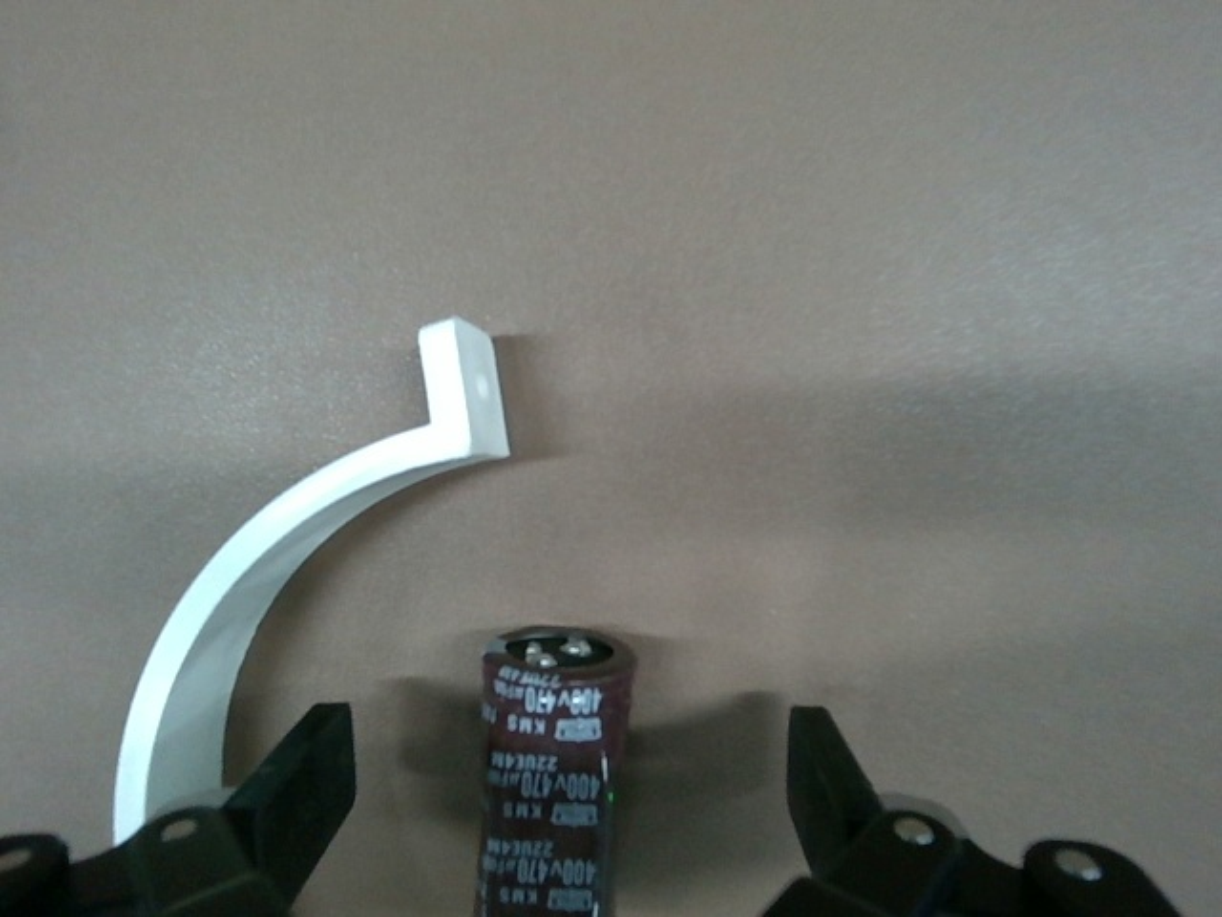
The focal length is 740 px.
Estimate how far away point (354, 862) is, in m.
0.165
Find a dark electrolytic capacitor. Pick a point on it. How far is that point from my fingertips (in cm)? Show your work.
Where the fingertips would meet: pixel (570, 746), depth ≈ 16.4 cm
Dark electrolytic capacitor: pixel (558, 682), depth ≈ 12.9 cm
Forward = object depth - fingertip depth = 12.9 - 16.4 = -3.5 cm
Right of the fingertips ≈ 0.0 cm
Down from the fingertips ≈ -2.5 cm
Distance = √(forward² + right² + down²) = √((-3.5)² + 0.0² + (-2.5)²) = 4.3 cm
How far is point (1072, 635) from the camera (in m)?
0.150
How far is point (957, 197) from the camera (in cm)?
14.6
